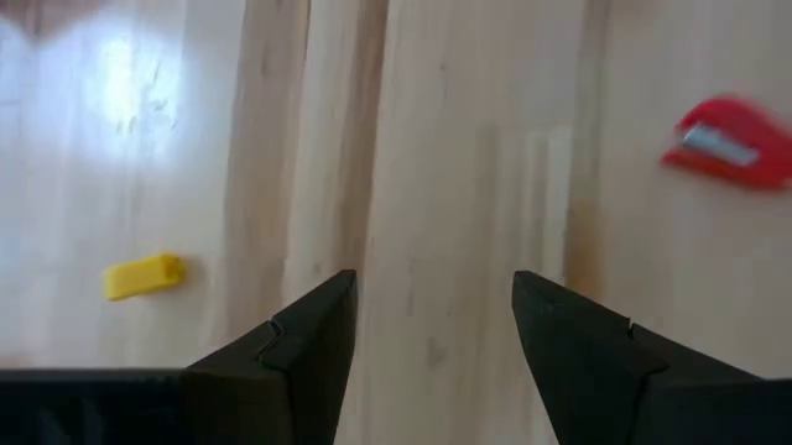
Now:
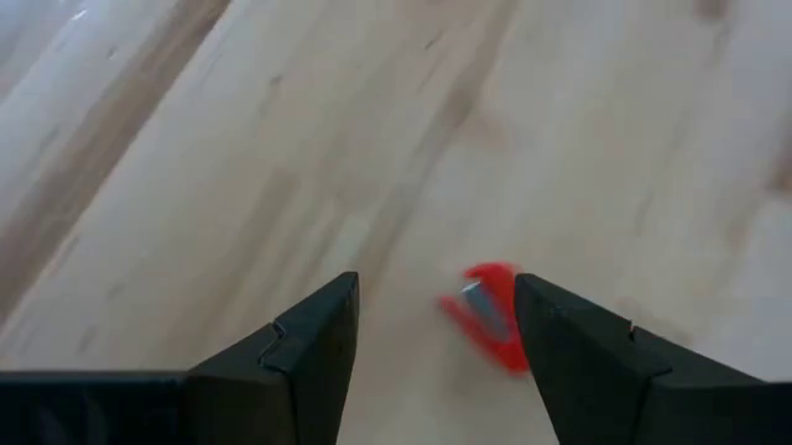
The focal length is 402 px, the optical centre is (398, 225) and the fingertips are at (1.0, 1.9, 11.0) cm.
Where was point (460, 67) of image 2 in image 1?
out of view
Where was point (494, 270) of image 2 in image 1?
[707, 107]
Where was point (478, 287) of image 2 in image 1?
[699, 128]
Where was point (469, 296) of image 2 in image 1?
[693, 140]
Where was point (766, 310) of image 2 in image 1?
out of view
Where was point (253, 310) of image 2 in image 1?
[510, 249]
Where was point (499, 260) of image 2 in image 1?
[707, 100]
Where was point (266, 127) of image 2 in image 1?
[455, 102]
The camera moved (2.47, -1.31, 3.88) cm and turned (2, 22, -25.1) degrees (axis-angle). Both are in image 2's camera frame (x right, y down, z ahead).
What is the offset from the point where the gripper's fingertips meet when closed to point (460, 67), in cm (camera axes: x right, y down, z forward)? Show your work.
In image 1: out of view, so can't triangulate
Depth: about 15.6 cm
Right of the camera = (x - centre x) * depth / focal length = (460 - 398) * 15.6 / 402 = 2.4 cm
Down from the camera = (y - centre y) * depth / focal length = (67 - 225) * 15.6 / 402 = -6.1 cm
Offset = (right, down, depth) - fingertips = (2.4, -6.1, 15.6) - (1.0, 1.9, 11.0) = (1.4, -8.0, 4.6) cm
Between the fingers? no
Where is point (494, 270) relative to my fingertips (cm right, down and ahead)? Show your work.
In image 1: (707, 107)
Lens distortion: small
With the camera's turn undone = (707, 107) rotated by (-2, -22, 25.1) degrees = (525, 228)
Parallax in y = 228 - 270 = -42 px
Pixels from centre = 228 - 225 = 3 px
Depth = (focal length * move down - pixels from centre * move ahead) / parallax = (402 * (-1.31) - 3 * 3.88) / (-42) = (-526.62 - 11.64) / (-42) = -538.26 / (-42) = 12.8 cm
Right of the camera = (x - centre x) * depth / focal length = (494 - 398) * 12.8 / 402 = 3.1 cm
Down from the camera = (y - centre y) * depth / focal length = (270 - 225) * 12.8 / 402 = 1.4 cm
Offset = (right, down, depth) - fingertips = (3.1, 1.4, 12.8) - (1.0, 1.9, 11.0) = (2.1, -0.5, 1.8) cm
Between the fingers? no
